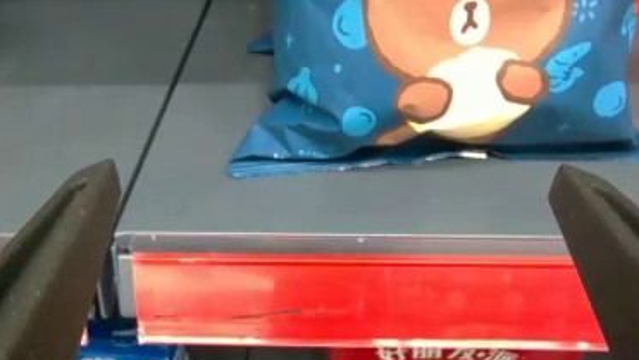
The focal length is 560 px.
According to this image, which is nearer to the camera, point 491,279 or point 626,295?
point 626,295

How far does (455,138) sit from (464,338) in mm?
87

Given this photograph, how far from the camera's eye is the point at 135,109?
12.62 inches

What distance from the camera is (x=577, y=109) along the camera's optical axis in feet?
0.82

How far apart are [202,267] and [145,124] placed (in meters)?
0.11

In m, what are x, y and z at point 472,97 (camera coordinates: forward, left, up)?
(0.242, -0.065, 0.035)

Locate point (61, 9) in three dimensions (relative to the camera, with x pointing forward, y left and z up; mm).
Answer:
(446, 207, 137)

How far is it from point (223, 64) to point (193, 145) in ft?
0.31

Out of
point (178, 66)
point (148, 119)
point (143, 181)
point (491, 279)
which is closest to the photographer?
point (491, 279)

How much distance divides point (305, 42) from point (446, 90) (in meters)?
0.06

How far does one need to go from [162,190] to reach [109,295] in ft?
0.17

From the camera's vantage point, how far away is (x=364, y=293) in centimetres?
23.4

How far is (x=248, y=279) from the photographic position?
0.23m

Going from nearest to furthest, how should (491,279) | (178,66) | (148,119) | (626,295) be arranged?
(626,295) < (491,279) < (148,119) < (178,66)

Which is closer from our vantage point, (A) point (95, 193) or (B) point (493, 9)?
(A) point (95, 193)

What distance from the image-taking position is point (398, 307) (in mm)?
235

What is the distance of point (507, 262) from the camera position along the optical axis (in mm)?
227

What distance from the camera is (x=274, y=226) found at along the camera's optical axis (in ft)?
0.78

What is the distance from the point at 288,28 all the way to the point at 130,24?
0.21m

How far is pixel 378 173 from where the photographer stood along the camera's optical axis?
10.58 inches

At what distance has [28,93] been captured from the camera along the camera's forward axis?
0.34 meters

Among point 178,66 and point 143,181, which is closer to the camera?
point 143,181

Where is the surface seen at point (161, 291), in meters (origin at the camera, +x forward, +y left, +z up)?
(0.237, 0.068, -0.048)
